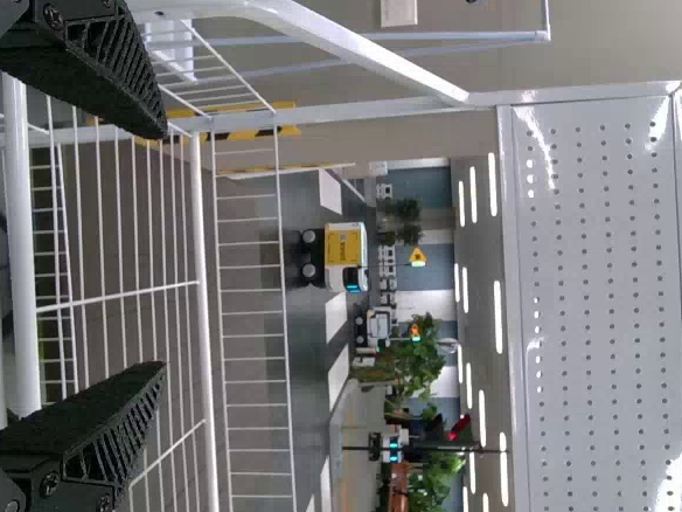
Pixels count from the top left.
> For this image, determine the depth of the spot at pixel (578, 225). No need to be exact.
about 48 centimetres
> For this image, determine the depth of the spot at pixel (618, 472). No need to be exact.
about 48 centimetres
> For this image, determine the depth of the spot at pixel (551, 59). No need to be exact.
about 143 centimetres
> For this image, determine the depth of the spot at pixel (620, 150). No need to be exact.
about 47 centimetres
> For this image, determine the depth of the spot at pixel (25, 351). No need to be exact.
about 28 centimetres
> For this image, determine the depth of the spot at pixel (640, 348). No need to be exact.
about 47 centimetres
